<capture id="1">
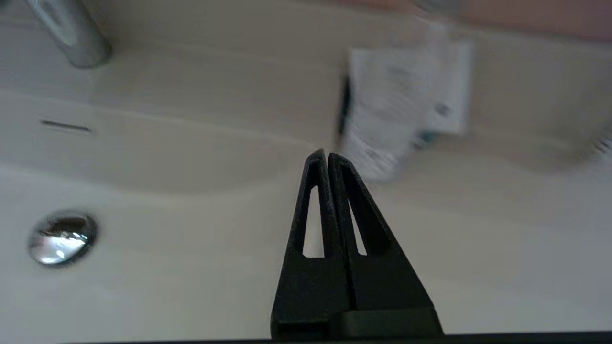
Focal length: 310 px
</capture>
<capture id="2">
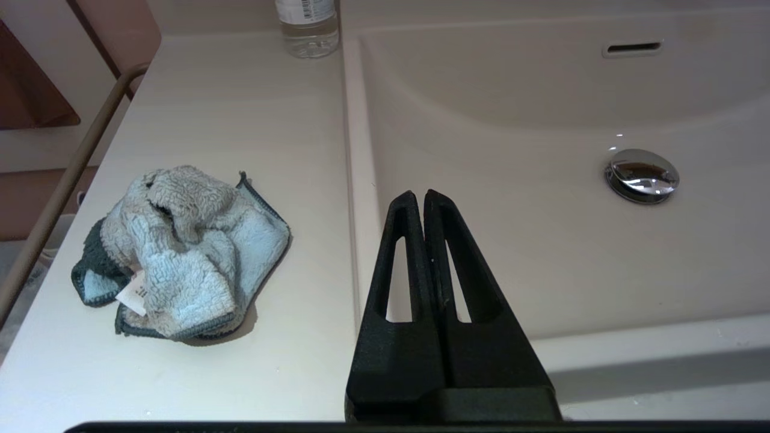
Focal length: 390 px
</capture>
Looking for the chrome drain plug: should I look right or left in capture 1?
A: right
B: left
B
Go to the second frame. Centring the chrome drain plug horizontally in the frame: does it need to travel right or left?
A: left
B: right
A
